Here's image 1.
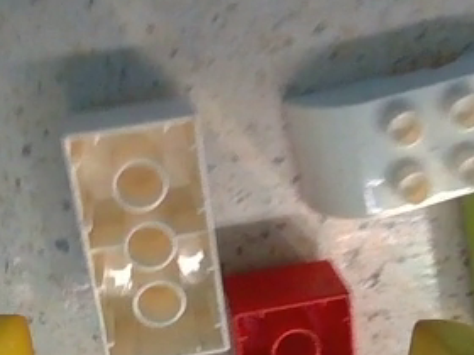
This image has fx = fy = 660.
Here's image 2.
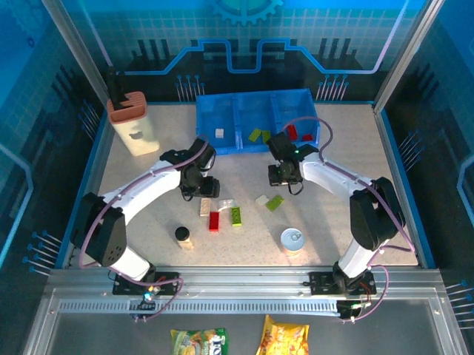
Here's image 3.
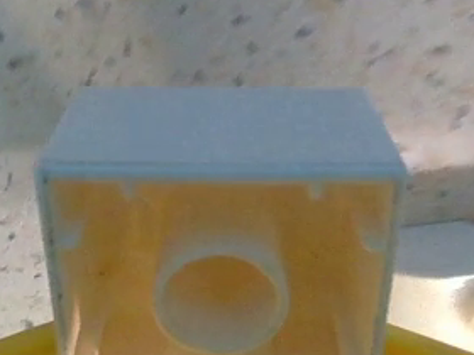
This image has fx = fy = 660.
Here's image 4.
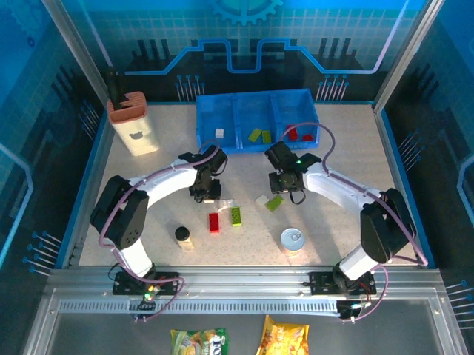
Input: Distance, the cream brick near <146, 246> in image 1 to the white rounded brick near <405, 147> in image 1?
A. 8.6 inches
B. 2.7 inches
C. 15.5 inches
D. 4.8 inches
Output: B
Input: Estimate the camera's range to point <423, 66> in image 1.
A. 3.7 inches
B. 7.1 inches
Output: B
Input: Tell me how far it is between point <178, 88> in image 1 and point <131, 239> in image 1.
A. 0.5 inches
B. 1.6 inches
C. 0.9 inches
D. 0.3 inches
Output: B
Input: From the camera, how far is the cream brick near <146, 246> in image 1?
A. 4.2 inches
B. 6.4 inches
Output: B
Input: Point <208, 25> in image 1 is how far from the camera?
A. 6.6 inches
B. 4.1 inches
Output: A
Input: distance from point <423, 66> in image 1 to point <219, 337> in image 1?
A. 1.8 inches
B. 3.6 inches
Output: B
